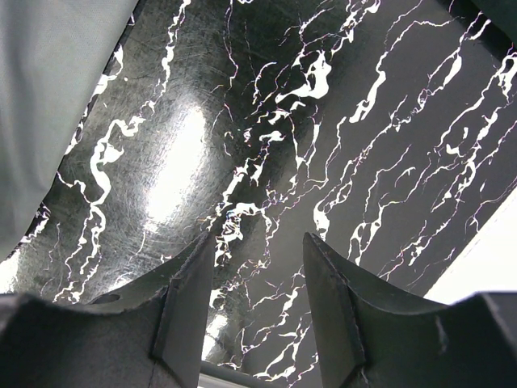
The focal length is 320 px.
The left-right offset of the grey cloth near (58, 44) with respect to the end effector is 16.2 cm to the left.
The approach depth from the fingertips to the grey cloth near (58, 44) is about 17.7 cm.
